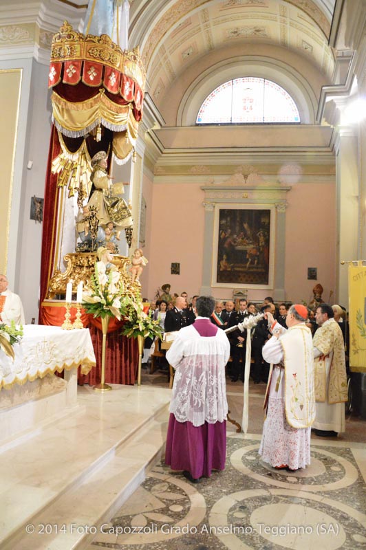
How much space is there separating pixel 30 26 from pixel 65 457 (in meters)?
7.26

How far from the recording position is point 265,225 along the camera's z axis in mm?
13508

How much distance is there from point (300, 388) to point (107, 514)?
6.65ft

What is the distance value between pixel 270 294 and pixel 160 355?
5.79m

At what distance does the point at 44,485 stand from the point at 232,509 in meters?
1.35

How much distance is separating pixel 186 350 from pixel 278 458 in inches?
52.6

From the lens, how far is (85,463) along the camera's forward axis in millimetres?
3404

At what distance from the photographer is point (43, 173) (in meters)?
7.69

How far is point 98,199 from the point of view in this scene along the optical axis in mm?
7094

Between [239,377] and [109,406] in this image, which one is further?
[239,377]

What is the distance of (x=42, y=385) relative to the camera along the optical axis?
4336 mm

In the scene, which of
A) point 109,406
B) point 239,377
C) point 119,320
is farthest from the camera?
point 239,377

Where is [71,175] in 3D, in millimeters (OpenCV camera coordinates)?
(-1806, -1606, 7254)

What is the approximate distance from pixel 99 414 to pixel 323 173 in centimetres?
1091

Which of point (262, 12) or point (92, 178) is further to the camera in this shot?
point (262, 12)

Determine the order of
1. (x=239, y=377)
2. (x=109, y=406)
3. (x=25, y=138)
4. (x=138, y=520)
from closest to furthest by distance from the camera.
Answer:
(x=138, y=520), (x=109, y=406), (x=25, y=138), (x=239, y=377)

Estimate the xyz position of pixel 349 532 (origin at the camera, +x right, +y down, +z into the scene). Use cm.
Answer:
(110, 171, 299)

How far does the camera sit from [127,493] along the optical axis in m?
3.35

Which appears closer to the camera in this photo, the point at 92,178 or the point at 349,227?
the point at 92,178

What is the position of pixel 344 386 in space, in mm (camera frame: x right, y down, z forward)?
(1906, 1312, 5305)

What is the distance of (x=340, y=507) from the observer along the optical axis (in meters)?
3.35

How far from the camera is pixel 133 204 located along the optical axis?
37.8ft

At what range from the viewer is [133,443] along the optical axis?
14.0 ft
